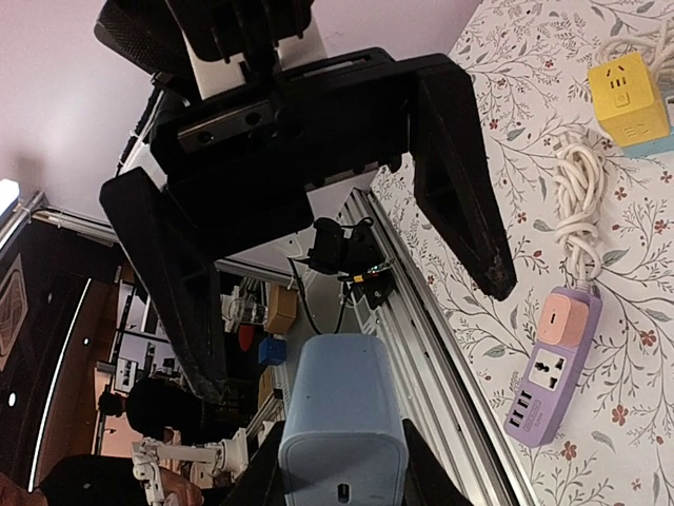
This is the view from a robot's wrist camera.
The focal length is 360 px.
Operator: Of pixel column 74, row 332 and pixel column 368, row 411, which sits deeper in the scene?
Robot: pixel column 74, row 332
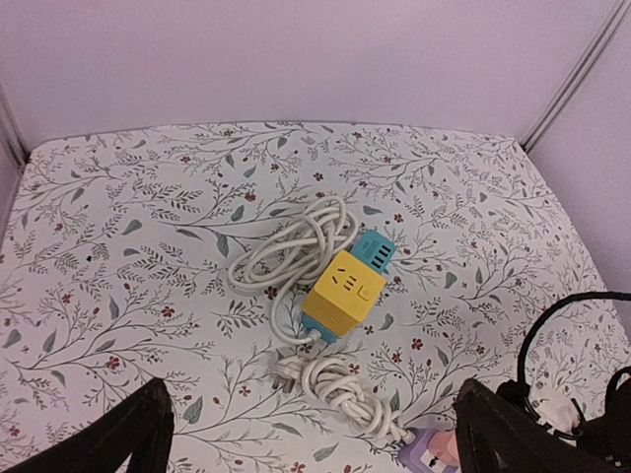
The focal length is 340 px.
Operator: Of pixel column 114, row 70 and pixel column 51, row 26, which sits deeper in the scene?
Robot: pixel column 114, row 70
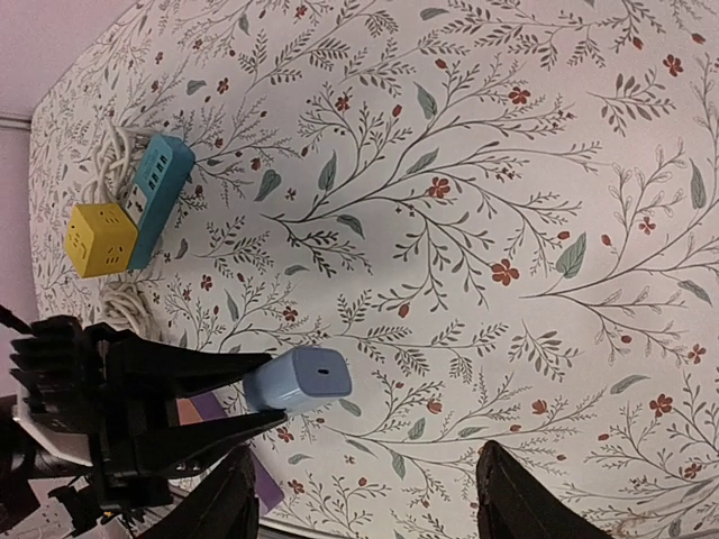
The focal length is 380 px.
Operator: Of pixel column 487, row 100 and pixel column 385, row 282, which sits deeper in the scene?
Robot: pixel column 385, row 282
